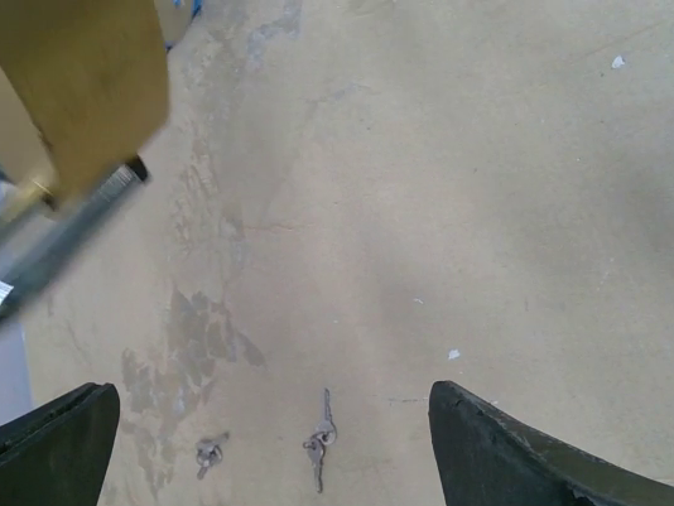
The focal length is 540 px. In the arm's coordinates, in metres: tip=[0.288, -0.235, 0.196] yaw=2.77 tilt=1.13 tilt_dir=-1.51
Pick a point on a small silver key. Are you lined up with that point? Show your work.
Small silver key: pixel (316, 448)
Where the gripper would land if lowered straight down: (509, 391)
Error right in the picture ≈ -0.125 m
Error up in the picture ≈ -0.038 m
Picture right, in the arm's axes = (cos(yaw), sin(yaw)) = (cos(2.77), sin(2.77)) = (-0.932, 0.363)
Picture up, in the arm's axes = (-sin(yaw), cos(yaw)) = (-0.363, -0.932)
Move = error right × picture right + error up × picture up = -0.125 × (-0.932, 0.363) + (-0.038) × (-0.363, -0.932) = (0.130, -0.010) m
Target = tip + move = (0.288, -0.235) + (0.130, -0.010) = (0.418, -0.245) m
Distance to move = √(0.130² + (-0.010)²) = 0.130 m
Lined up (within 0.02 m)? 0.130 ≥ 0.02, so no
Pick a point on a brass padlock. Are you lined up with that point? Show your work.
Brass padlock: pixel (52, 63)
Where the gripper would land if lowered straight down: (509, 391)
Error right in the picture ≈ 0.017 m (as if seen from straight overhead; perspective puts the point's pixel left of the landing spot)
Error up in the picture ≈ 0.058 m
Picture right, in the arm's axes = (cos(yaw), sin(yaw)) = (cos(2.77), sin(2.77)) = (-0.932, 0.363)
Picture up, in the arm's axes = (-sin(yaw), cos(yaw)) = (-0.363, -0.932)
Move = error right × picture right + error up × picture up = 0.017 × (-0.932, 0.363) + 0.058 × (-0.363, -0.932) = (-0.037, -0.048) m
Target = tip + move = (0.288, -0.235) + (-0.037, -0.048) = (0.251, -0.283) m
Distance to move = √((-0.037)² + (-0.048)²) = 0.061 m
Lined up (within 0.02 m)? 0.061 ≥ 0.02, so no
